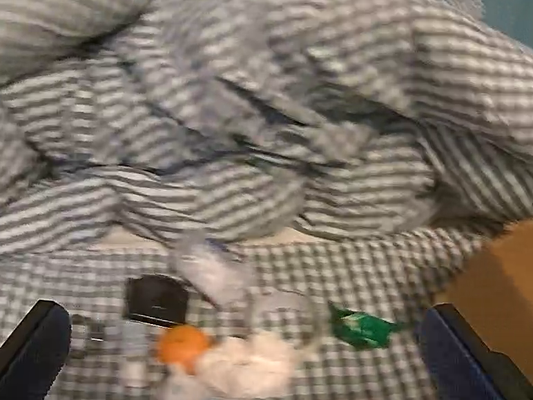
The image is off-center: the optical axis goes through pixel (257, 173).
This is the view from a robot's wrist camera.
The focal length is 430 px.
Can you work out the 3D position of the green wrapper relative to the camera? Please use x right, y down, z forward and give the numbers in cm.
(12.4, 14.9, 42.5)
